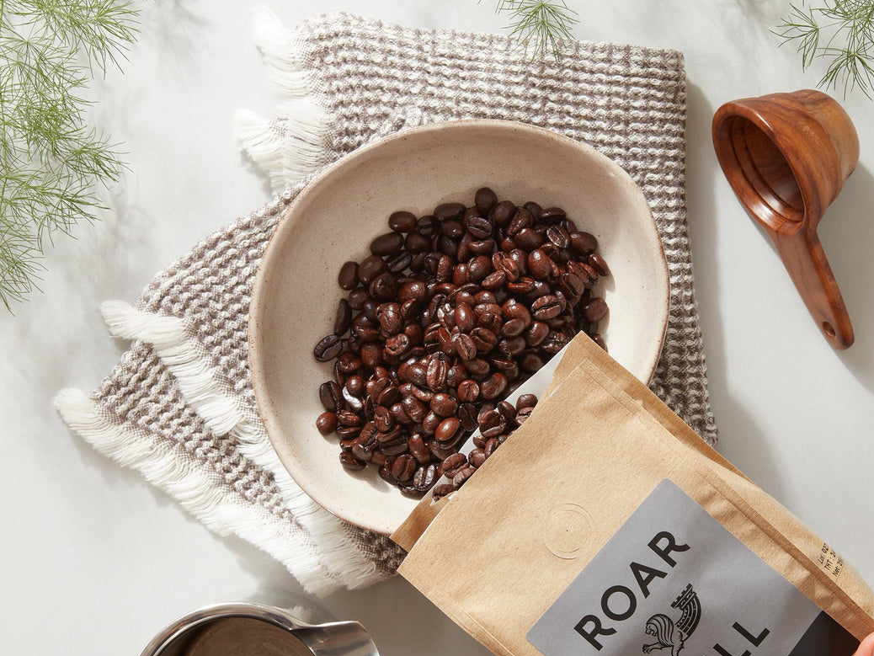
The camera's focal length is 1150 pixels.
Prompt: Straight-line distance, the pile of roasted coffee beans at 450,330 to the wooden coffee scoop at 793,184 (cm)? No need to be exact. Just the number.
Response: 19

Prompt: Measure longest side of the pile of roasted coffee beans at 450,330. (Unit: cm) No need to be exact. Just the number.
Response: 16

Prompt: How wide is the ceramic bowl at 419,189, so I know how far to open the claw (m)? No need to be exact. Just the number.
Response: 0.20

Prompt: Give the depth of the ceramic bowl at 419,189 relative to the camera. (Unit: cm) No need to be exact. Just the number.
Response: 55

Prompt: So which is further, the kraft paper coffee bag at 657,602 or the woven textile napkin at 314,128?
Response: woven textile napkin

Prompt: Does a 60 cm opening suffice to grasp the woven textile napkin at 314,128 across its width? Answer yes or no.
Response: Yes.

